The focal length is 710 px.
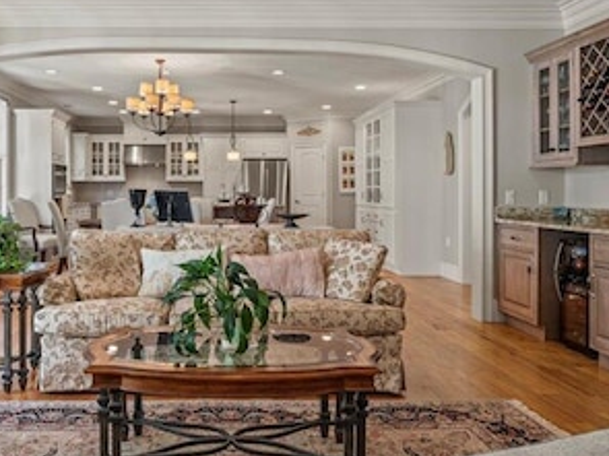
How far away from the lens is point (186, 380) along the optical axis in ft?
8.49

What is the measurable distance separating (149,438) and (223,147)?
10.4 metres

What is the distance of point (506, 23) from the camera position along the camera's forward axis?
20.1 ft

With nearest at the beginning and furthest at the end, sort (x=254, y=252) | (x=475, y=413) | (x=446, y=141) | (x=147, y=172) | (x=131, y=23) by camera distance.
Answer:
(x=475, y=413), (x=254, y=252), (x=131, y=23), (x=446, y=141), (x=147, y=172)

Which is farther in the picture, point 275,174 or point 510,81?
point 275,174

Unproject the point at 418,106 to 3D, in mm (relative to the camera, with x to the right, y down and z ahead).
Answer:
(1485, -1646, 9643)

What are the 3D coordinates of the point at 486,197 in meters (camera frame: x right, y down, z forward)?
(1.52, -0.28, 6.26)

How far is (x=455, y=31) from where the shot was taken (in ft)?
20.0

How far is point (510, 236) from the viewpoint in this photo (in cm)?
595

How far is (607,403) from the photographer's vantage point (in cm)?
408

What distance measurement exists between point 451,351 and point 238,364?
2.80 m

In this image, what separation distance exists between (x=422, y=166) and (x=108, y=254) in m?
6.20

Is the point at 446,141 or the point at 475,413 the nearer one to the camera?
the point at 475,413

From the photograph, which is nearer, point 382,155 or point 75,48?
point 75,48

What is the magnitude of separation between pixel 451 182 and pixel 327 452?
6737 millimetres

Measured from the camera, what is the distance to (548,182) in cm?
629

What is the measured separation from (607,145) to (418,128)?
14.6 ft

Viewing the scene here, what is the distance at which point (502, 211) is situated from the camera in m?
6.10

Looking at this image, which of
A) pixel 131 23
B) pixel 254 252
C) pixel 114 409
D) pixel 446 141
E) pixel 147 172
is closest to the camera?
pixel 114 409

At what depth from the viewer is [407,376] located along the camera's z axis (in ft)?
14.6

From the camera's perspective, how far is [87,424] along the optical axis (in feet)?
10.9

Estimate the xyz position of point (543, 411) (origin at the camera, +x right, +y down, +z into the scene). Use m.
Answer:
(1.20, 0.92, 3.87)

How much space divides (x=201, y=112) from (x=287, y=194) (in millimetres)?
2243
